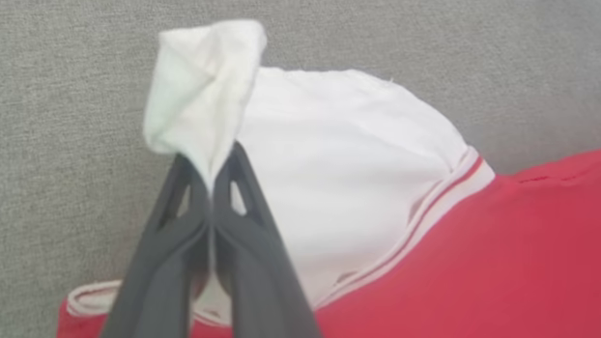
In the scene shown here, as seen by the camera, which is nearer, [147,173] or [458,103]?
[147,173]

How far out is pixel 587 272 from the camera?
0.276 m

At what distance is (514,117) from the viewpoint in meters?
0.320

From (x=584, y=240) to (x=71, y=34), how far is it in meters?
0.303

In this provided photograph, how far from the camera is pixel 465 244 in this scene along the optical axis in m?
0.260

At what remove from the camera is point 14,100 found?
0.209m

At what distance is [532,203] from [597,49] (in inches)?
7.17

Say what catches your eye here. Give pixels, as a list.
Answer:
- white cloth [201,84]

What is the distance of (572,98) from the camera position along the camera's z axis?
34.9cm

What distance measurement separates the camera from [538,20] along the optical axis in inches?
14.95

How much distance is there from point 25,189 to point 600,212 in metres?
0.311

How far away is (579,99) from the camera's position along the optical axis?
0.351 m

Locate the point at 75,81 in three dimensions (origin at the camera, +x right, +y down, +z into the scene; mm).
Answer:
(-112, -44, 224)

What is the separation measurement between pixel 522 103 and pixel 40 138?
291 mm

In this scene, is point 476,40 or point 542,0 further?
point 542,0

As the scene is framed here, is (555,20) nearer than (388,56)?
No

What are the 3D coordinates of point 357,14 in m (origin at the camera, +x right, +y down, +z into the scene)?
(0.037, -0.102, 0.312)

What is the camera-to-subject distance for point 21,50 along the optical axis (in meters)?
0.221
